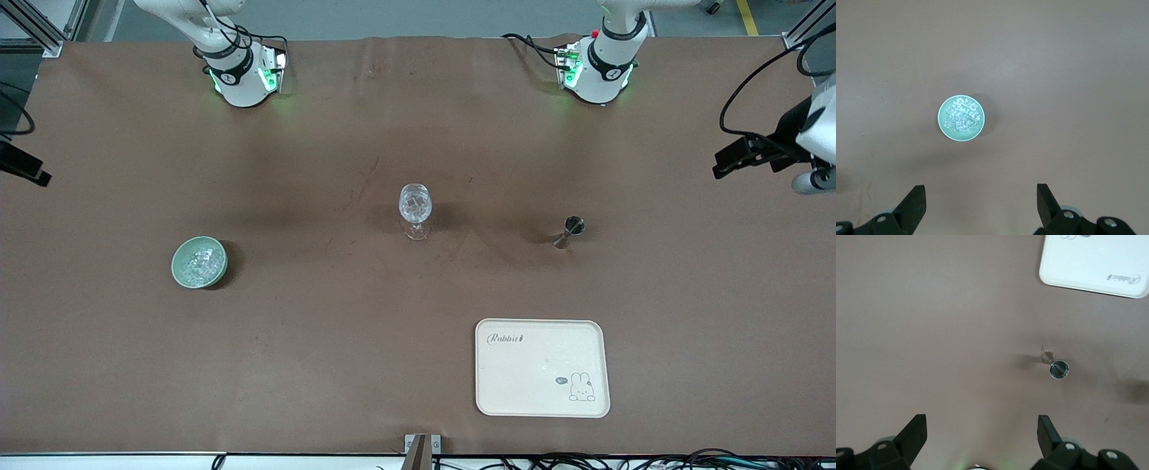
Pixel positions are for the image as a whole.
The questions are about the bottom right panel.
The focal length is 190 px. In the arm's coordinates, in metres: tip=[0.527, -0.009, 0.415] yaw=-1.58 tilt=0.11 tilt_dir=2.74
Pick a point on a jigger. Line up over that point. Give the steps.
Jigger: at (1059, 368)
Where the gripper would land: (996, 349)
Offset right in the picture ≈ 0.158 m
Offset up in the picture ≈ -0.034 m
Picture right, in the arm's axes = (cos(yaw), sin(yaw)) = (cos(-1.58), sin(-1.58)) = (-0.009, -1.000)
Picture up, in the arm's axes = (-sin(yaw), cos(yaw)) = (1.000, -0.009)
Move = offset right × picture right + offset up × picture up = 0.158 × (-0.009, -1.000) + (-0.034) × (1.000, -0.009) = (-0.035, -0.158) m
Target = tip + move = (0.527, -0.009) + (-0.035, -0.158) = (0.492, -0.167) m
Length of the move = √((-0.035)² + (-0.158)²) = 0.162 m
Lined up before the move (within 0.02 m)? 0.162 ≥ 0.02, so no
